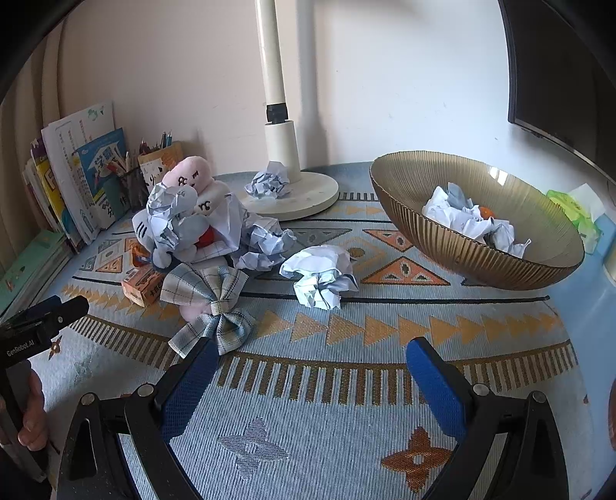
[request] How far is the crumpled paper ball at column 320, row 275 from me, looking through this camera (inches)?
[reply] 6.7 in or so.
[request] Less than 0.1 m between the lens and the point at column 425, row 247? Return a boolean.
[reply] False
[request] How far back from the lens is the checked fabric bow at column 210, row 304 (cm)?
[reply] 16.9 cm, roughly.
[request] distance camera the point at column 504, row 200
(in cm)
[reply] Maybe 24.8 cm.
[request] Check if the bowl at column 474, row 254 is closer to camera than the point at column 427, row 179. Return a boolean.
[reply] True
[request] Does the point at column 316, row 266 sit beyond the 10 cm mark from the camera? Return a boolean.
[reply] True
